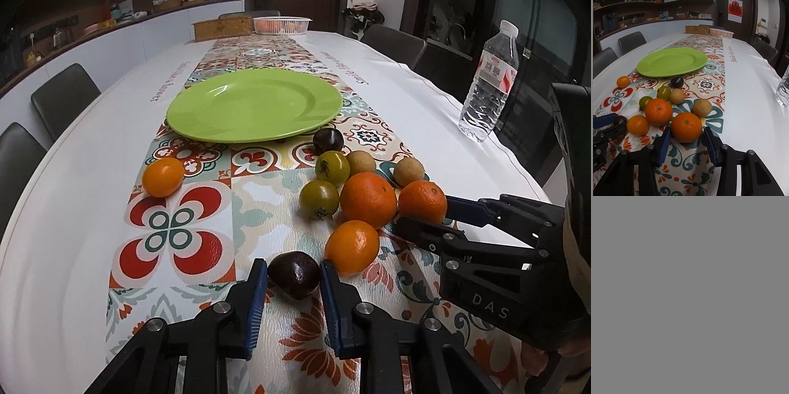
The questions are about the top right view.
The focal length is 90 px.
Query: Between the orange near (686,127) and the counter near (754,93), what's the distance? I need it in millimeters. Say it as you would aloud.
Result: One hundred ninety millimetres
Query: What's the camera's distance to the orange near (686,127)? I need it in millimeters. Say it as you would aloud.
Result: One hundred three millimetres
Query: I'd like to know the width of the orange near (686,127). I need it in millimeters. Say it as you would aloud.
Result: Thirty-nine millimetres
